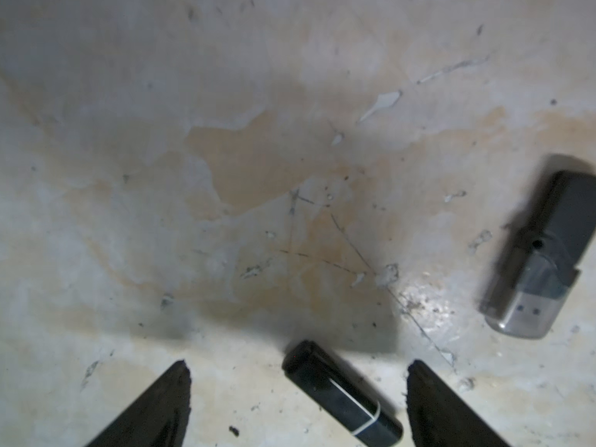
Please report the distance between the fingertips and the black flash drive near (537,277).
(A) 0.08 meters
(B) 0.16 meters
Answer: A
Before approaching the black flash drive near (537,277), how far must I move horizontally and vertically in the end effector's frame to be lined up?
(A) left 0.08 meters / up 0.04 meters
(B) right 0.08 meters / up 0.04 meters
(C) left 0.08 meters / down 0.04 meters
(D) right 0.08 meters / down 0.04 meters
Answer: B
